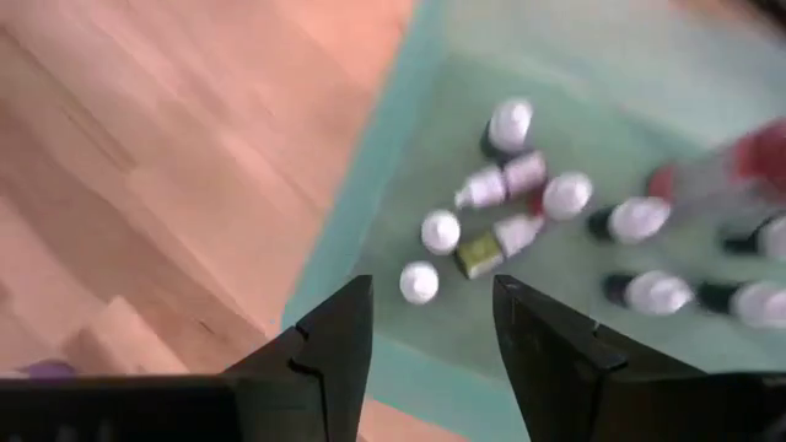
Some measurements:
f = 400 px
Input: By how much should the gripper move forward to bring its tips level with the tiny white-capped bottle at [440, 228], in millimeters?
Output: 87mm.
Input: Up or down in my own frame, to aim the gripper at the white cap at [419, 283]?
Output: Down.
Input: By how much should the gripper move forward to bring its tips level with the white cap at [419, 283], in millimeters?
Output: 79mm.
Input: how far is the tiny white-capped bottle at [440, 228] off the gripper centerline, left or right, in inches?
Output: Right 0.4in.
